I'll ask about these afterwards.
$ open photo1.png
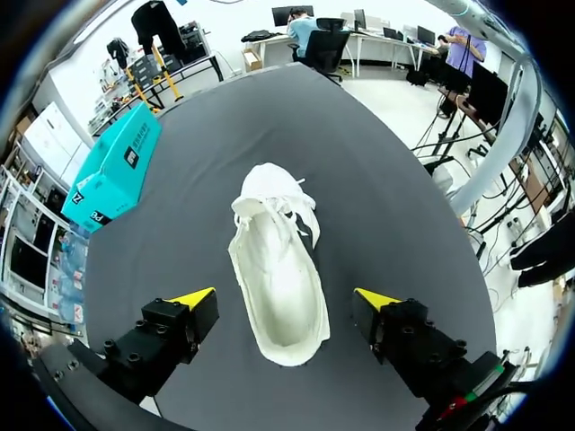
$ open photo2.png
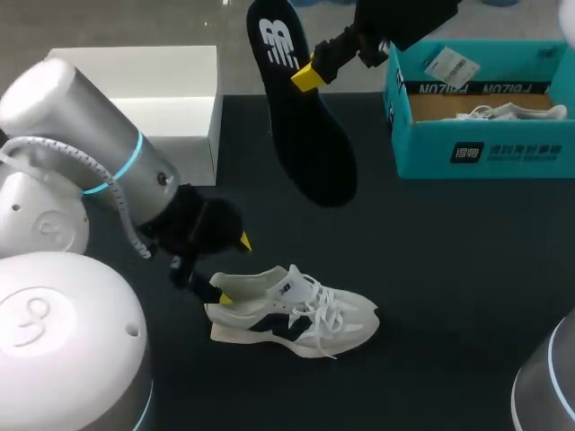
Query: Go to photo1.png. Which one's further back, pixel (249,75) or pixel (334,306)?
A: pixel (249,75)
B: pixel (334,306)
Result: A
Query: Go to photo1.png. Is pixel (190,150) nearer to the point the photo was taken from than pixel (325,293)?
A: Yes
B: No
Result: B
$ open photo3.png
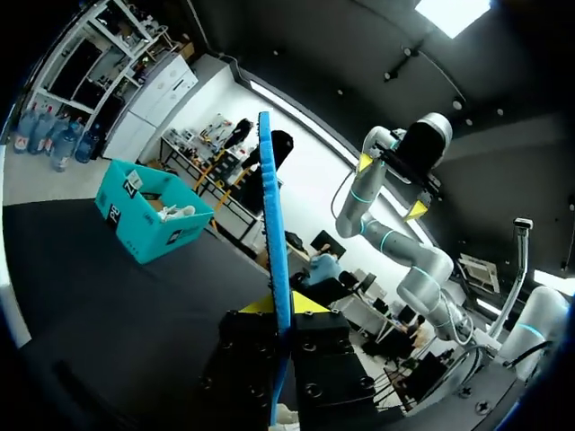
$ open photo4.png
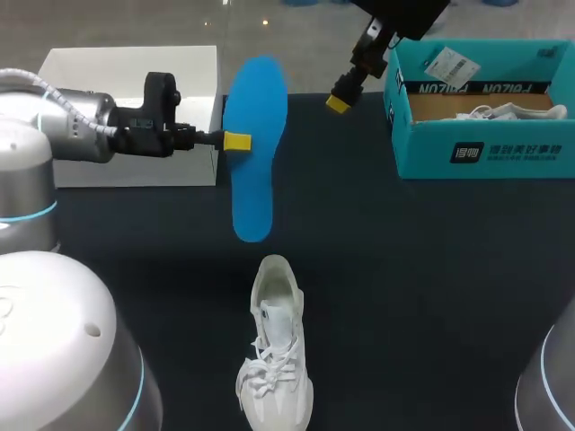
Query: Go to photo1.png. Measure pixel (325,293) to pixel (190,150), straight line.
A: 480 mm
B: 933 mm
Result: A
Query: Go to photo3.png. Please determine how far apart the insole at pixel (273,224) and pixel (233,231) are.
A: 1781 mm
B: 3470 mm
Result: B
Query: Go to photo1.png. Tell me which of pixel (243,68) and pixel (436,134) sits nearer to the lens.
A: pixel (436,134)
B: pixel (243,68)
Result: A
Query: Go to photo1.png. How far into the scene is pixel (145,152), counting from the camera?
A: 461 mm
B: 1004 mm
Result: A
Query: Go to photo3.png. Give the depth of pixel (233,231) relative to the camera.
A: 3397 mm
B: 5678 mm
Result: A
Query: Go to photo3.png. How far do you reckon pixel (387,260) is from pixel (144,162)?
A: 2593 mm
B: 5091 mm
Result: B
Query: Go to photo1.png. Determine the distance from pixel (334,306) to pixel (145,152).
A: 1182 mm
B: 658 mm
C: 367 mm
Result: B
